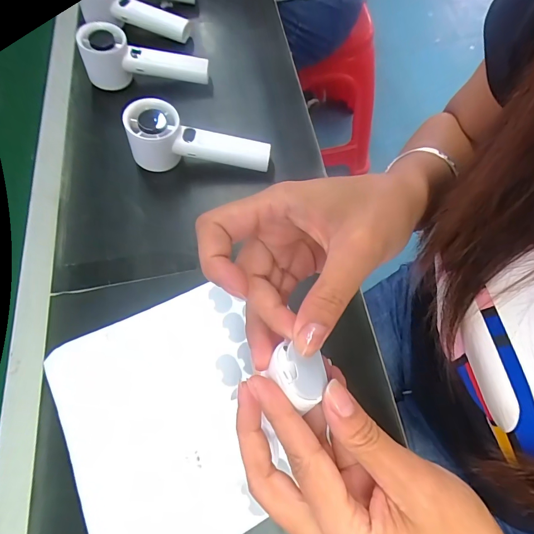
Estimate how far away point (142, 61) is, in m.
0.432
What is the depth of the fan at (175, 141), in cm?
39.9
